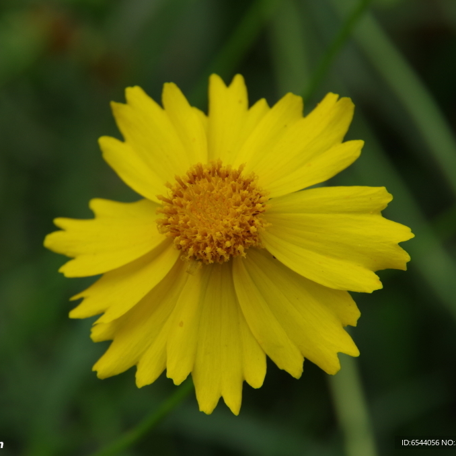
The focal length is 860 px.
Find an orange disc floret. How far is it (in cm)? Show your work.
Location: (212, 212)
Edge pixels: (157, 223), (266, 201)
Size in the image = √((266 − 157)² + (223 − 201)²) = 111 px
True size ≈ 1.5 cm
Depth = focal length × true size ÷ size in the image = 860 × 1.5 ÷ 111 = 11.6 cm
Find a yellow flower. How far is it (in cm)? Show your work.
Location: (229, 240)
Edge pixels: (91, 337), (361, 146)
Size in the image = √((361 − 91)² + (337 − 146)²) = 331 px
True size ≈ 4.6 cm
Depth = focal length × true size ÷ size in the image = 860 × 4.6 ÷ 331 = 12.0 cm
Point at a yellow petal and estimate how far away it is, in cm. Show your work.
Location: (337, 236)
Edge pixels: (266, 221), (408, 255)
Size in the image = √((408 − 266)² + (255 − 221)²) = 146 px
True size ≈ 1.9 cm
Depth = focal length × true size ÷ size in the image = 860 × 1.9 ÷ 146 = 11.2 cm
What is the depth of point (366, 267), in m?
0.11
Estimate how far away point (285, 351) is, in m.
0.12
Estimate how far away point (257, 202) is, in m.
0.12
